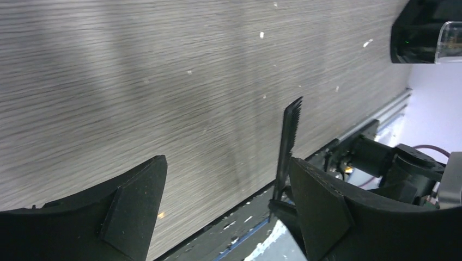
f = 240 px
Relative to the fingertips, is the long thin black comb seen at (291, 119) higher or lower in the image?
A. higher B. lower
A
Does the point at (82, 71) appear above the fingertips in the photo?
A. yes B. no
A
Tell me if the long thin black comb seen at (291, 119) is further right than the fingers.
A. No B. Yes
B
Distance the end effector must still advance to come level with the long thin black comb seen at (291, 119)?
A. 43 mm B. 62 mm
A
